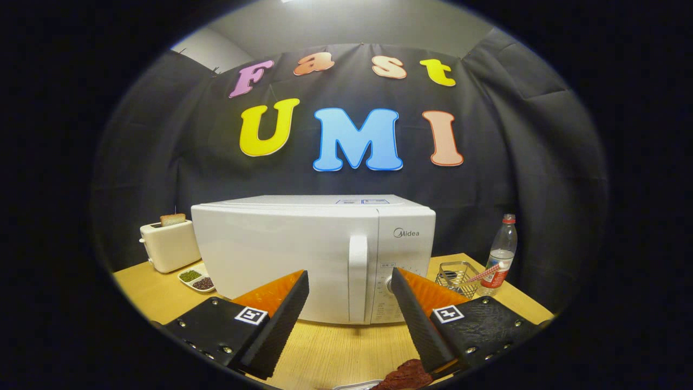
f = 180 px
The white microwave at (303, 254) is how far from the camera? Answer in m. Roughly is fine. Roughly 0.21m
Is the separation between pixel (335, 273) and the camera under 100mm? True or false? False
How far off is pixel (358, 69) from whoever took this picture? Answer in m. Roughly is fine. Roughly 0.63m
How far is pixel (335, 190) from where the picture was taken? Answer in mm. Roughly 637mm
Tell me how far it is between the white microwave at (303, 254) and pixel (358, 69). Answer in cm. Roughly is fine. Roughly 94cm
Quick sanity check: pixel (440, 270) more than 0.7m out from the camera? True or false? False
